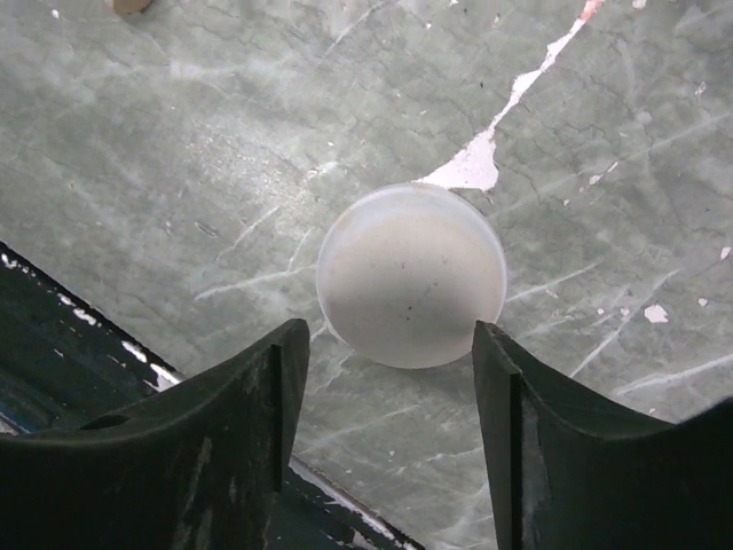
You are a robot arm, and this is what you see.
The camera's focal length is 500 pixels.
Which of pixel (x=36, y=315) and pixel (x=512, y=435) is at the front, depth-wise?
Pixel (x=512, y=435)

Identify whichever of pixel (x=192, y=367) and pixel (x=487, y=236) lies farther from the camera.
Pixel (x=192, y=367)

what's the real distance pixel (x=487, y=236) to pixel (x=512, y=435)
(in m)
0.075 m

Judging from the image, how far is pixel (x=192, y=367) from pixel (x=147, y=171), in m?
0.074 m

From the camera's point of view, which is nearer: pixel (x=64, y=370) or pixel (x=155, y=182)?
Pixel (x=155, y=182)

how far away is pixel (x=147, y=171) from the camera in this shot
(in m)
0.172 m

